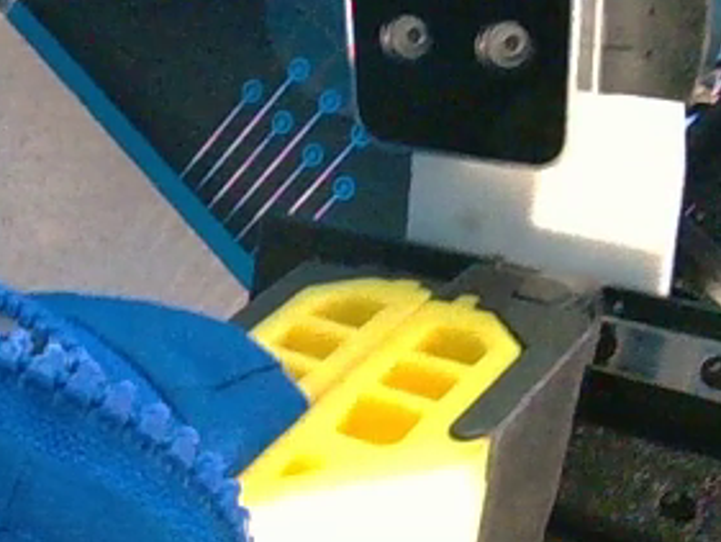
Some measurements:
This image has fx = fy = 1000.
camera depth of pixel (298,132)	0.813 m
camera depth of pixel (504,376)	0.148 m
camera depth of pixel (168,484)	0.085 m
